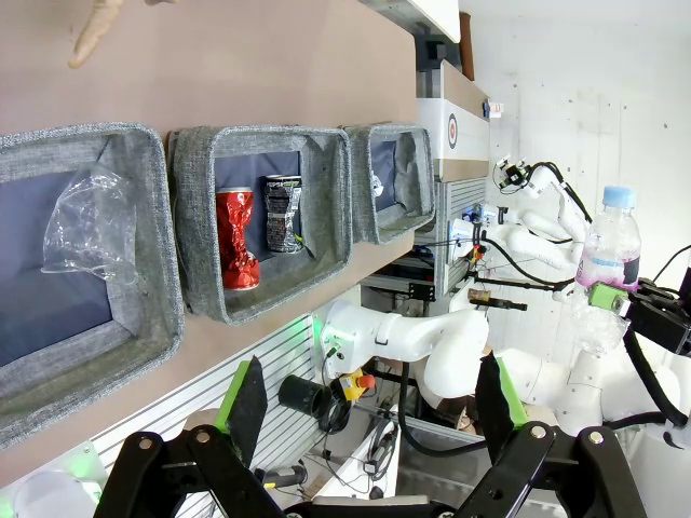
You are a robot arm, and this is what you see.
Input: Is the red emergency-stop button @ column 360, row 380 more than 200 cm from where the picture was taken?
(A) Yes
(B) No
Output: B
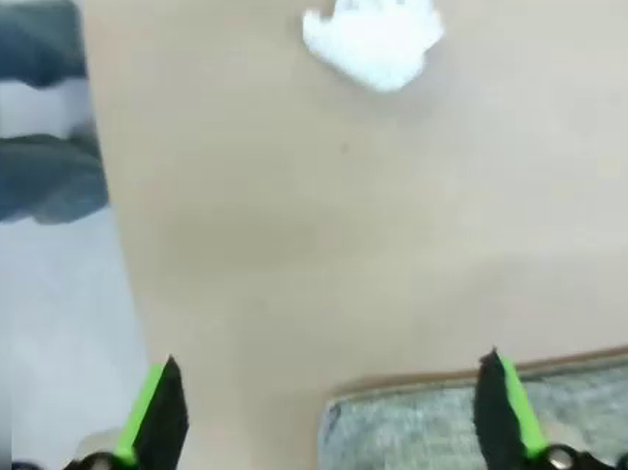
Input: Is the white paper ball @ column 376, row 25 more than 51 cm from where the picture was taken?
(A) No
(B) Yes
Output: A
